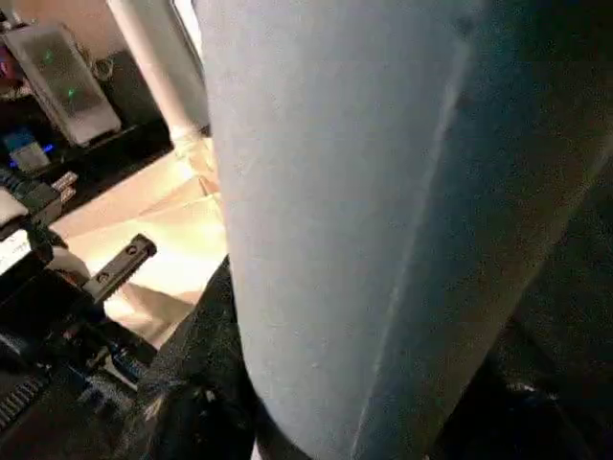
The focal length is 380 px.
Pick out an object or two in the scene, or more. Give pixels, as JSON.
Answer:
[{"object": "leg", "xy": [365, 219]}]

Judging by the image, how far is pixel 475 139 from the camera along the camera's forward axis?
1.59 inches
